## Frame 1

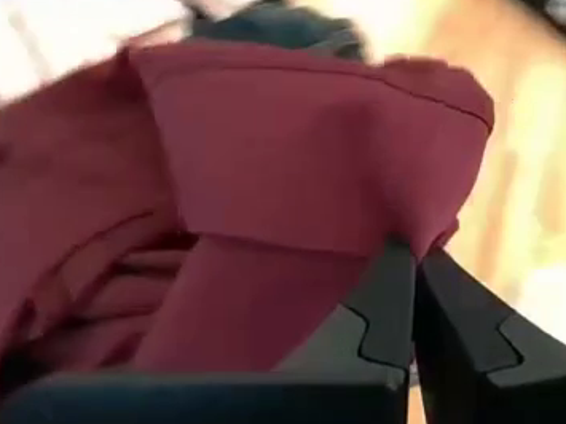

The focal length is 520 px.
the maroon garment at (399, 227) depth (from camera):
10.8 cm
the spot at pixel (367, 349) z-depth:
6.2 cm
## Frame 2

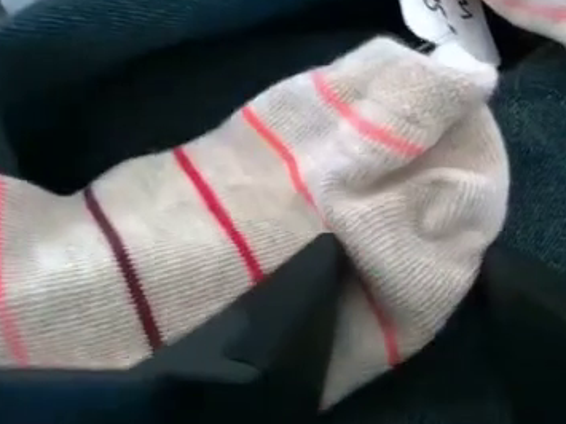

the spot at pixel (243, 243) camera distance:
10.2 cm
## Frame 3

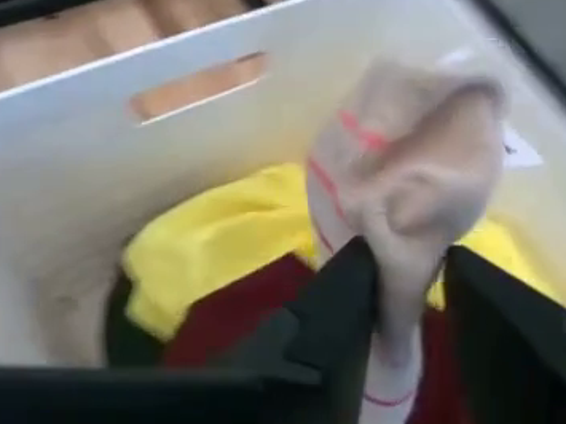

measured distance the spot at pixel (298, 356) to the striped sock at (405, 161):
5.5 cm
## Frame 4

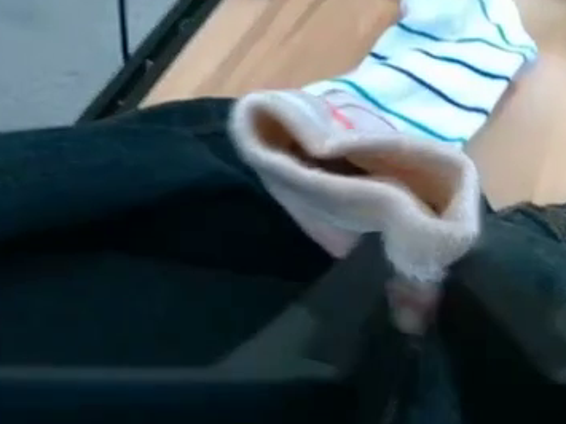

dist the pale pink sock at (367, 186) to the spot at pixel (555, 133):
18.8 cm
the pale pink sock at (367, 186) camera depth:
10.5 cm
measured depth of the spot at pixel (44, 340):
11.9 cm
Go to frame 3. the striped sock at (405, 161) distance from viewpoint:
10.3 cm
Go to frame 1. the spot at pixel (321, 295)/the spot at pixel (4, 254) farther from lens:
the spot at pixel (4, 254)
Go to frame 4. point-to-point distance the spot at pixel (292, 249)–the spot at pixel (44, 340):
5.7 cm
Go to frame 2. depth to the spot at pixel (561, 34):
11.3 cm
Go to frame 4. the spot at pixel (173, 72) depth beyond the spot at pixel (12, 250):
13.3 cm
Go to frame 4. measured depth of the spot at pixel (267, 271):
13.3 cm
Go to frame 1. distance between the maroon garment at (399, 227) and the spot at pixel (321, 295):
2.4 cm
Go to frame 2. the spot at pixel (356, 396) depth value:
9.9 cm
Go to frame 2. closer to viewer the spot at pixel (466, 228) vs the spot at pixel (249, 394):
the spot at pixel (249, 394)
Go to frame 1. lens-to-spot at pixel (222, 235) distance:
13.0 cm
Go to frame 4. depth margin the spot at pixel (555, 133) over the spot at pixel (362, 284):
16.2 cm
